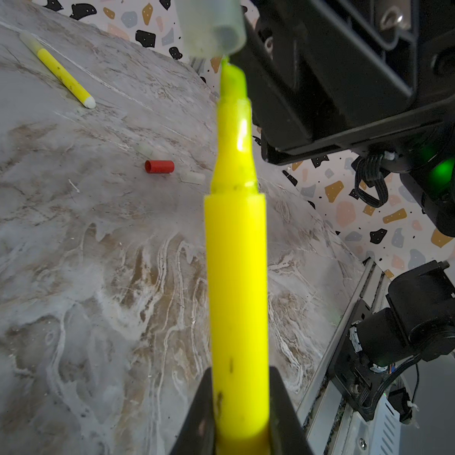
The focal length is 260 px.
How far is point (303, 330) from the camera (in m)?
0.342
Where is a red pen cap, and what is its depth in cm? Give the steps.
Pixel: (159, 167)
Endpoints: (145, 167), (174, 167)
Size in the image = 174 - 145 = 29 px
Actual size ~ 3.9 cm
Distance = focal length * actual size / size in the image = 260 * 3.9 / 29 = 35.0 cm
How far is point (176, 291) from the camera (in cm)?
26.2
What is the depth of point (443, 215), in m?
0.180
